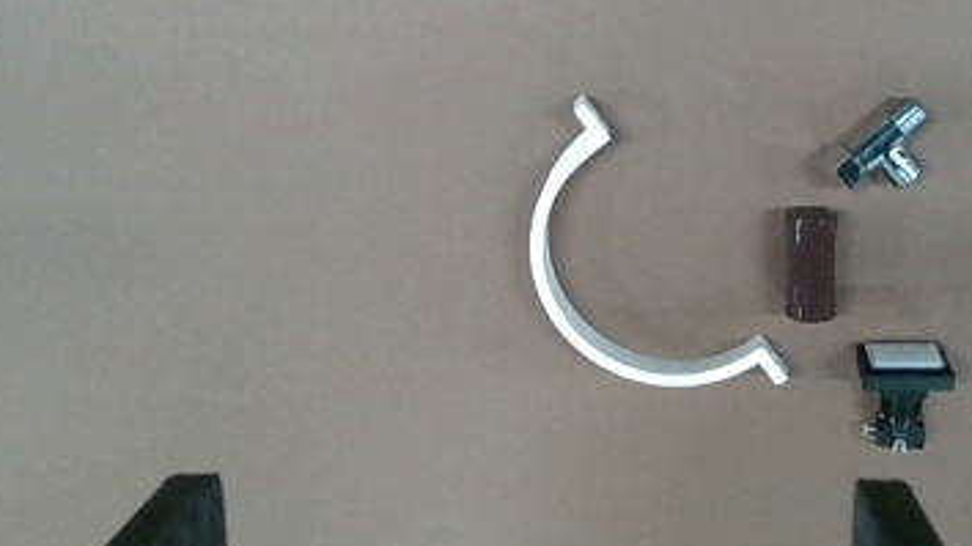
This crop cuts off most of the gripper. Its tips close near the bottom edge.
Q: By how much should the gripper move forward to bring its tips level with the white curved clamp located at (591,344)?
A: About 43.9 centimeters.
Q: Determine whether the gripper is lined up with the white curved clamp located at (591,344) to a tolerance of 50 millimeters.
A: No.
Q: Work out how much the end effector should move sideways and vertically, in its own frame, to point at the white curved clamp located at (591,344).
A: 0.2 centimeters right, 9.5 centimeters down.
